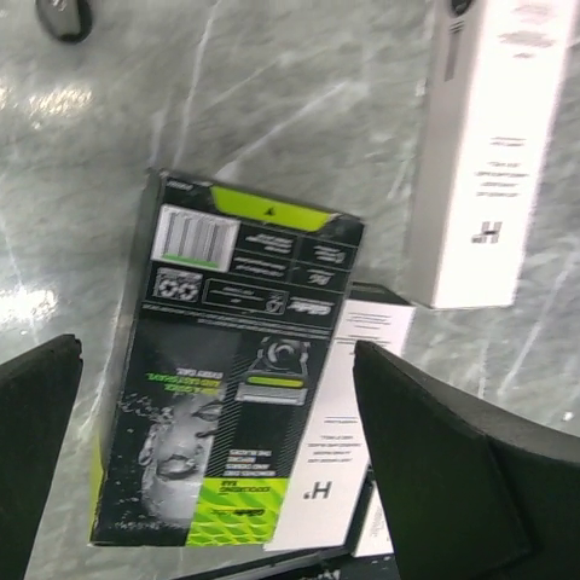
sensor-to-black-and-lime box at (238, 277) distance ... 21 centimeters
